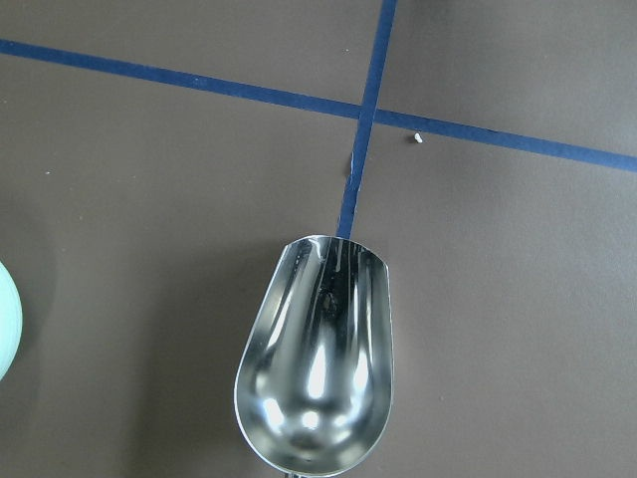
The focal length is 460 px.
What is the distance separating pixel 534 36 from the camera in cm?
32.2

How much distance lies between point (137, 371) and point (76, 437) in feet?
0.211

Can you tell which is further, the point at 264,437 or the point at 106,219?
the point at 106,219

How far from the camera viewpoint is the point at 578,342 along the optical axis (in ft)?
1.047

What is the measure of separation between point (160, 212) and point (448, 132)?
0.210m

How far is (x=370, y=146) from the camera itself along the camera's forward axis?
32.3 cm

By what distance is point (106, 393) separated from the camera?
0.325m

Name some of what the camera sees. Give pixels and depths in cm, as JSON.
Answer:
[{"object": "metal scoop", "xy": [315, 368], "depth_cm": 29.9}]

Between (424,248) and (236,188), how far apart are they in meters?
0.139

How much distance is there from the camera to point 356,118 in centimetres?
32.4

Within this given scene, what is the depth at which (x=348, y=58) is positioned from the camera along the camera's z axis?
324 millimetres

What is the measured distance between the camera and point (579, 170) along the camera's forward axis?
1.051 ft

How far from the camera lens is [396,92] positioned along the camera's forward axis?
0.323 m

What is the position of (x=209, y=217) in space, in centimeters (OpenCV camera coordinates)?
(-7.8, -1.4, 32.5)

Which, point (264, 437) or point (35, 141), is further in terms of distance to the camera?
point (35, 141)

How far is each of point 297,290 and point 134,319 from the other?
120mm

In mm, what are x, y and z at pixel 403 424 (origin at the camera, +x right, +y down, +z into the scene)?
(58, 130, 321)
